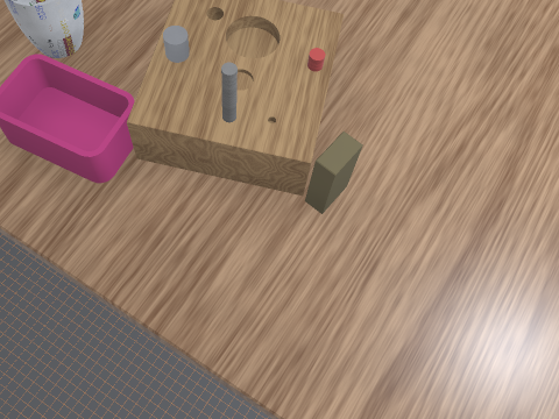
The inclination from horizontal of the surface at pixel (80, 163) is 90 degrees.
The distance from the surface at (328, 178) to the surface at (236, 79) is 112 millimeters.
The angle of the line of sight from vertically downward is 26 degrees.
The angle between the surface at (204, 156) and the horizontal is 90 degrees.
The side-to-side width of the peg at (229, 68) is 12 millimeters.
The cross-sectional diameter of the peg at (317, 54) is 15 millimeters.
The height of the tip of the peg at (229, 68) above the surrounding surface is 67 millimeters.
